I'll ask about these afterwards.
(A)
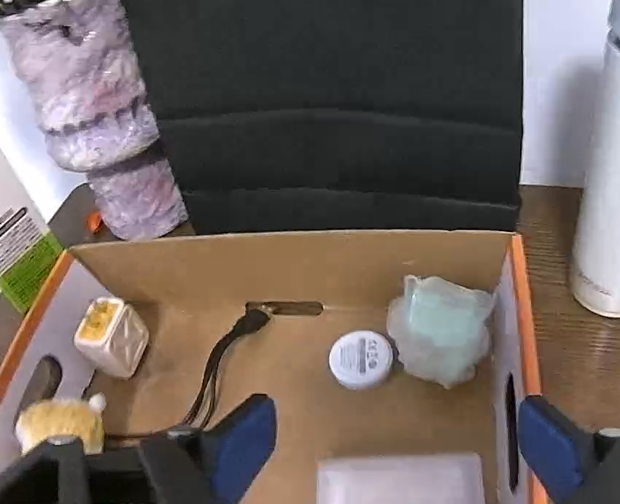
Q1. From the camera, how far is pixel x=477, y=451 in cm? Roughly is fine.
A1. 28 cm.

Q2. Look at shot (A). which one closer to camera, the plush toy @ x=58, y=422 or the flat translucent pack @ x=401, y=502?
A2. The flat translucent pack.

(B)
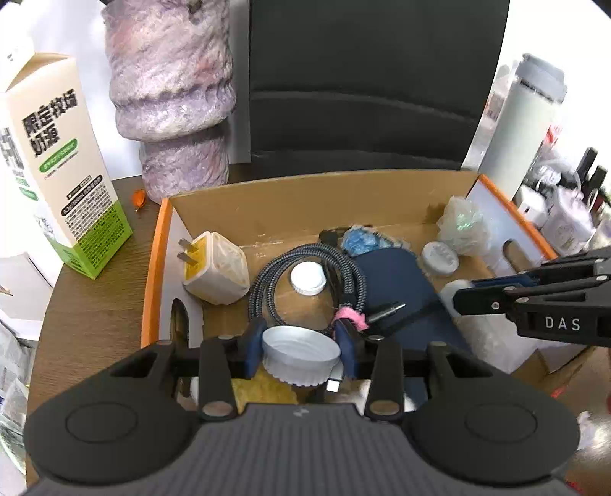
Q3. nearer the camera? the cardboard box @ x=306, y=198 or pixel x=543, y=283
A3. Pixel x=543, y=283.

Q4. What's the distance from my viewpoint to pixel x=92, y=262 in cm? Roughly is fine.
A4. 22 cm.

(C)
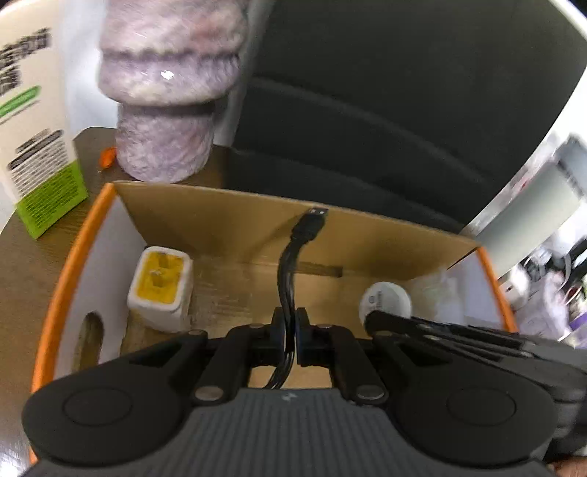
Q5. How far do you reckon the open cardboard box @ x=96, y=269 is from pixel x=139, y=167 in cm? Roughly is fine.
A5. 13 cm.

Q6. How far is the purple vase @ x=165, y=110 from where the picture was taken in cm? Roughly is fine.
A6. 19 cm.

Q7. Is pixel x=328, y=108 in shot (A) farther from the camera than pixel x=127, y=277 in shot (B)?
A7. Yes.

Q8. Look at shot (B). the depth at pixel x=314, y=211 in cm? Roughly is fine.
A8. 26 cm.

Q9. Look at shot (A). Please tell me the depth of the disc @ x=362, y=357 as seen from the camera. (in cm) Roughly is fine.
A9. 34 cm.

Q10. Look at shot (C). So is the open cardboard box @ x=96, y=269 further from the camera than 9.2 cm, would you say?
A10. Yes.

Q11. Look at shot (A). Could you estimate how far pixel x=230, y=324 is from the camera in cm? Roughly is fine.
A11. 39 cm.

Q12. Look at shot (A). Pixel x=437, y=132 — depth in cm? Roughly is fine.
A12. 31 cm.

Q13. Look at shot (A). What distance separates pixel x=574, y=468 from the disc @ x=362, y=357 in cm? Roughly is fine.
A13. 25 cm.

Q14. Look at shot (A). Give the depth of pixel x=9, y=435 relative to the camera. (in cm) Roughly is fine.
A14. 30 cm.

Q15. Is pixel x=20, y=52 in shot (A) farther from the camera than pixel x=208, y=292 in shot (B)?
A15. Yes.

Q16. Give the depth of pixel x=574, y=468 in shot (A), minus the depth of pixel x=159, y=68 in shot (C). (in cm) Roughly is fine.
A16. -6 cm.

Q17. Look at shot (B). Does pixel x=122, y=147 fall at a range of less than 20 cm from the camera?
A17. No.

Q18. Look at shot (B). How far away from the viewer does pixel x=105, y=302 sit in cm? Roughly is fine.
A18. 21 cm.

